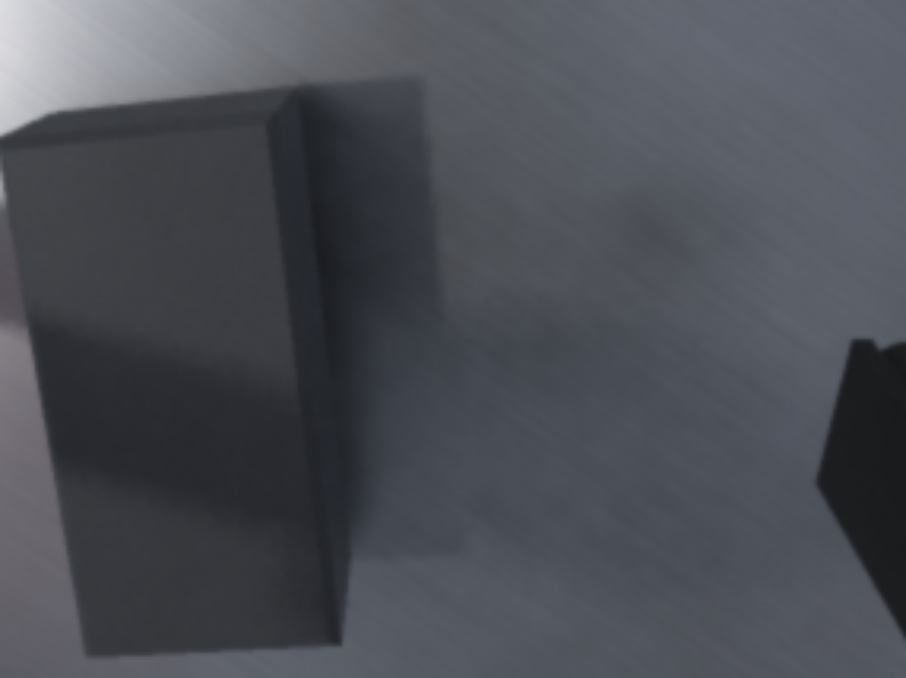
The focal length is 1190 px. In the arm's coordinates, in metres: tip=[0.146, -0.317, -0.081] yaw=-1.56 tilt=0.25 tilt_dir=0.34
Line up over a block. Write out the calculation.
Block: at (182, 372)
Where the gripper would land: (221, 342)
Gap right in the image ≈ -0.003 m
Gap up in the image ≈ -0.003 m
Image right, in the arm's axes = (cos(yaw), sin(yaw)) = (cos(-1.56), sin(-1.56)) = (0.011, -1.000)
Image up, in the arm's axes = (-sin(yaw), cos(yaw)) = (1.000, 0.011)
Move = gap right × image right + gap up × image up = -0.003 × (0.011, -1.000) + (-0.003) × (1.000, 0.011) = (-0.003, 0.003) m
Target = tip + move = (0.146, -0.317) + (-0.003, 0.003) = (0.143, -0.314) m
Length of the move = √((-0.003)² + 0.003²) = 0.004 m
Lined up before moving (within 0.02 m)? 0.004 < 0.02, so yes
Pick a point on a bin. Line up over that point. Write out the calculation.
Bin: at (600, 159)
Where the gripper would land: (221, 342)
Gap right in the image ≈ 0.039 m
Gap up in the image ≈ 0.016 m
Image right, in the arm's axes = (cos(yaw), sin(yaw)) = (cos(-1.56), sin(-1.56)) = (0.011, -1.000)
Image up, in the arm's axes = (-sin(yaw), cos(yaw)) = (1.000, 0.011)
Move = gap right × image right + gap up × image up = 0.039 × (0.011, -1.000) + 0.016 × (1.000, 0.011) = (0.016, -0.039) m
Target = tip + move = (0.146, -0.317) + (0.016, -0.039) = (0.162, -0.356) m
Length of the move = √(0.016² + (-0.039)²) = 0.042 m
Lined up before moving (within 0.02 m)? 0.042 ≥ 0.02, so no
